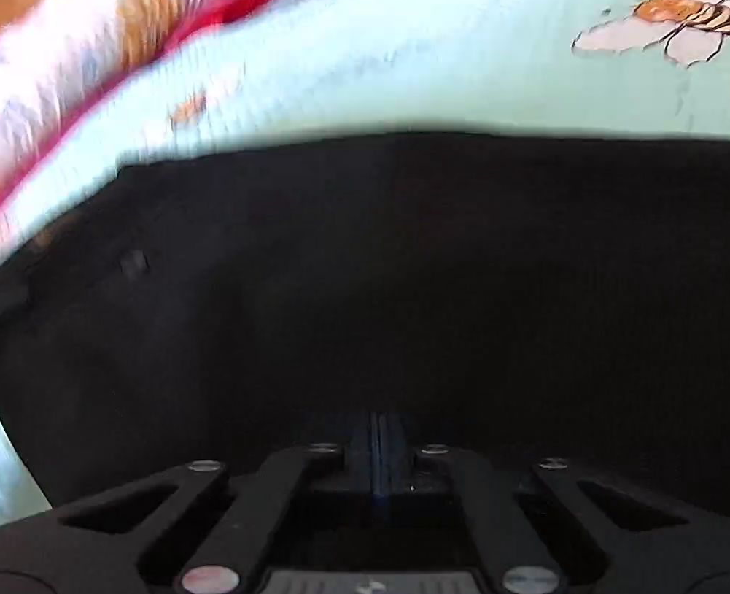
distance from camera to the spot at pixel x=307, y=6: 0.758 meters
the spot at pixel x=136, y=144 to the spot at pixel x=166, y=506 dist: 0.615 meters
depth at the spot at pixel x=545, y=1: 0.412 meters
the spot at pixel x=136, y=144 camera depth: 0.593 meters
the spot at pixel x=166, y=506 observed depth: 0.071 meters
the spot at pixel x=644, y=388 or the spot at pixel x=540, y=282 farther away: the spot at pixel x=540, y=282
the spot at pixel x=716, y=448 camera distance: 0.119 meters
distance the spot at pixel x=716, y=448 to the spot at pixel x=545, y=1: 0.427 meters
